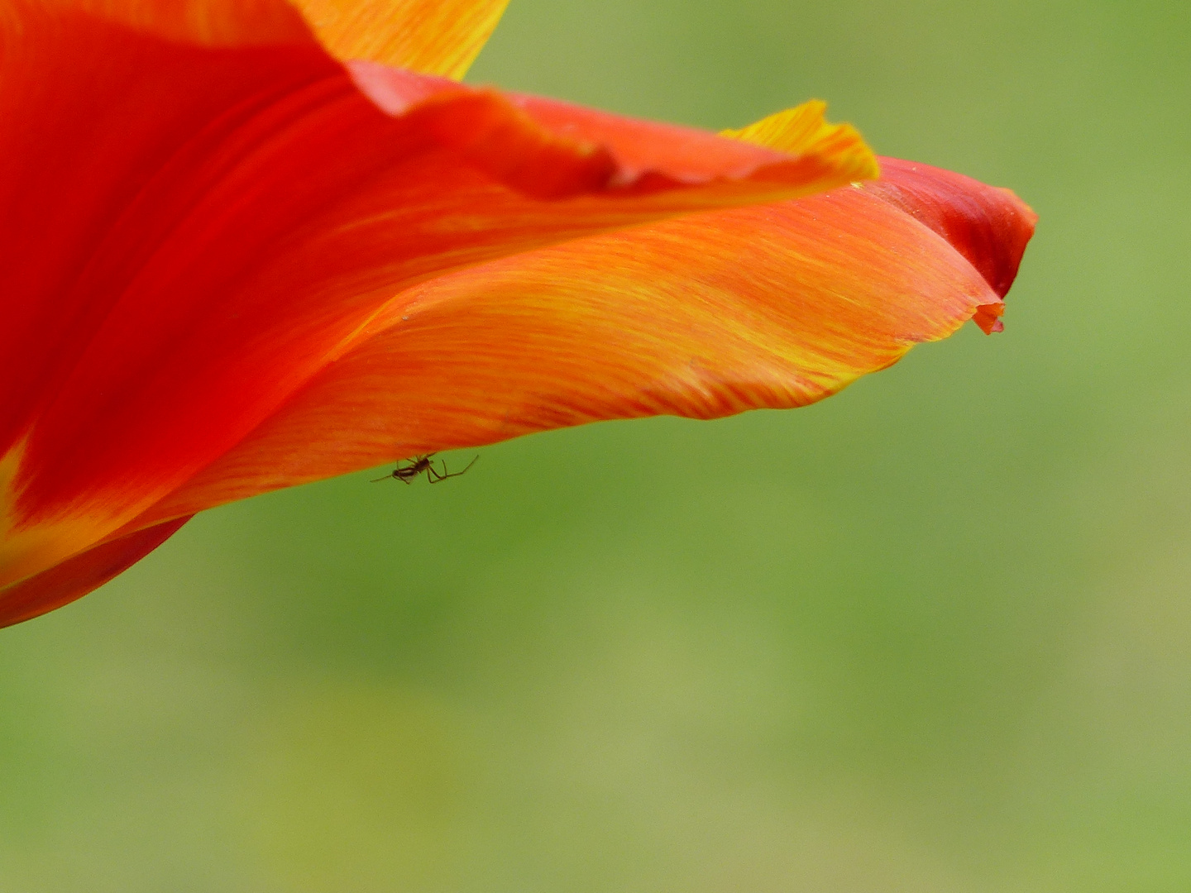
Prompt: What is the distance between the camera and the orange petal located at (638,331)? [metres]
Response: 0.149 m.

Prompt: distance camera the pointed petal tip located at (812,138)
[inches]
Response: 4.7 in.

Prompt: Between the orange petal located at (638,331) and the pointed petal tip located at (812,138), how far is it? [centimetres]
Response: 3.2 cm.

